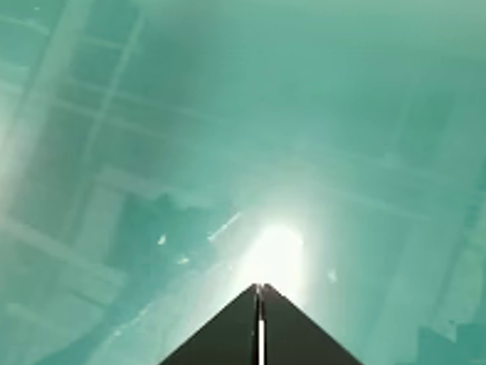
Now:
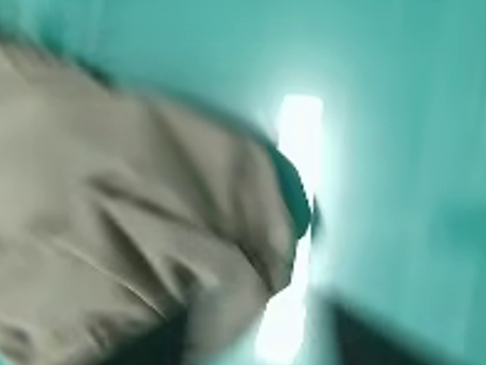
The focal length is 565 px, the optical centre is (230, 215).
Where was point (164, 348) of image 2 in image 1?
on the gripper
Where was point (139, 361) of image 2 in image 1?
on the gripper
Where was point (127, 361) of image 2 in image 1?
on the gripper
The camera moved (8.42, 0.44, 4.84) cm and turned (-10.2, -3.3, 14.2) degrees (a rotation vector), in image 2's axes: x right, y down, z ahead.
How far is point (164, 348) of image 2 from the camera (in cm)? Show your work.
Match in image 1: it moves with the camera, so can't triangulate
Estimated depth ≈ 12.2 cm
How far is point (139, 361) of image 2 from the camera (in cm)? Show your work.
Match in image 1: it moves with the camera, so can't triangulate
Estimated depth ≈ 11.5 cm
